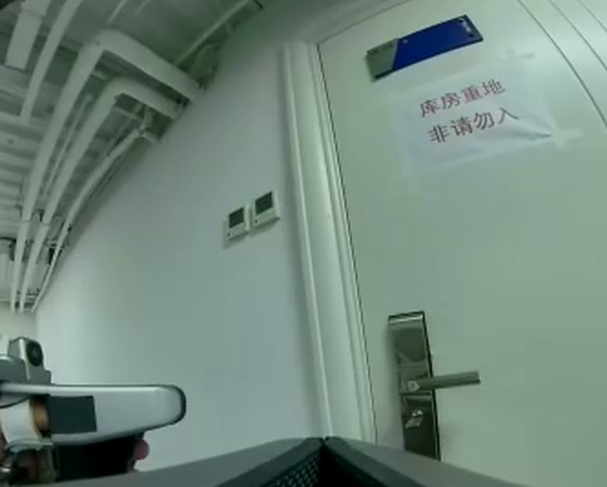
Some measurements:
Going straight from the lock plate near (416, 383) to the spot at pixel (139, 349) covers 1188 millimetres.
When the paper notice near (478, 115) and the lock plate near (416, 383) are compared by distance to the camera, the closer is the lock plate.
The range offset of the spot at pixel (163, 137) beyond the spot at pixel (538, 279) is 973 millimetres.
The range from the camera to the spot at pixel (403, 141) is 581 millimetres.
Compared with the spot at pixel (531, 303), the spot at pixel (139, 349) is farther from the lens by 722 millimetres.
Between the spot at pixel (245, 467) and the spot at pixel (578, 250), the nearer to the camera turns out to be the spot at pixel (245, 467).
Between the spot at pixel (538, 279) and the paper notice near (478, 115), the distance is 344 millimetres.
